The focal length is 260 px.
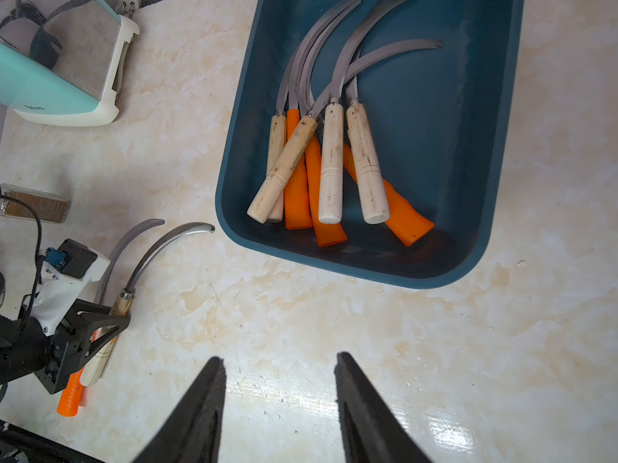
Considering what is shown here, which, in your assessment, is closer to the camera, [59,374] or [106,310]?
[59,374]

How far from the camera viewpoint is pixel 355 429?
3.32 inches

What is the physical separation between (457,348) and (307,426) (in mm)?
176

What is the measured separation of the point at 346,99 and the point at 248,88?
0.391 feet

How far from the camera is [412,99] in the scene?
31.3 cm

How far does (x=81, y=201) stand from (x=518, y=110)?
64.4cm

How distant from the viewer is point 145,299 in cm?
36.6

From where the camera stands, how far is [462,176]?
0.272 metres

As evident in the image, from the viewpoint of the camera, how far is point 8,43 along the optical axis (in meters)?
0.276

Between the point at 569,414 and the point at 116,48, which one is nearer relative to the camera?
the point at 569,414

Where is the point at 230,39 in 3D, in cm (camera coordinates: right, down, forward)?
(-12.7, -28.5, 39.5)

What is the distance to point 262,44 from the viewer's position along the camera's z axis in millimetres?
309

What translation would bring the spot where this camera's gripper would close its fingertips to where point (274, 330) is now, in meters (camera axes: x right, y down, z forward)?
(-0.034, 0.064, 0.221)

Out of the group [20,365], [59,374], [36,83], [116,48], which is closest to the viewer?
[20,365]

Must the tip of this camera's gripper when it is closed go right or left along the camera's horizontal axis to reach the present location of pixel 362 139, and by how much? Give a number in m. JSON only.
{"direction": "right", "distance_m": 0.065}

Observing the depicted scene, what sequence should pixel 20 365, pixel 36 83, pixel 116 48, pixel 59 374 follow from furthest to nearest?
pixel 116 48
pixel 36 83
pixel 59 374
pixel 20 365

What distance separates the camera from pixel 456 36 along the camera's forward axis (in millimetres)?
312

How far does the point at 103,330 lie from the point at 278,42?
0.442 m

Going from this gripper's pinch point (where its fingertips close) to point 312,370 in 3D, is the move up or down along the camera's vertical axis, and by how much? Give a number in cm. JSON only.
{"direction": "down", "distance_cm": 9.9}

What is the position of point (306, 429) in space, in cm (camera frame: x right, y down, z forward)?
(-0.5, 20.5, 29.5)

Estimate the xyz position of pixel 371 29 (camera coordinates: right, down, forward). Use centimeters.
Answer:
(7.8, -24.1, 33.6)

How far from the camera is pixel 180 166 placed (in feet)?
1.261

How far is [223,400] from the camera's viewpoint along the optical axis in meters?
0.093

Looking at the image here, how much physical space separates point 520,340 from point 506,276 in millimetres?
54

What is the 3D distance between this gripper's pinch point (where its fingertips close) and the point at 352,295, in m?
0.215

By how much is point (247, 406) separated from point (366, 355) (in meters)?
0.155

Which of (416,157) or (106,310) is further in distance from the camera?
(106,310)
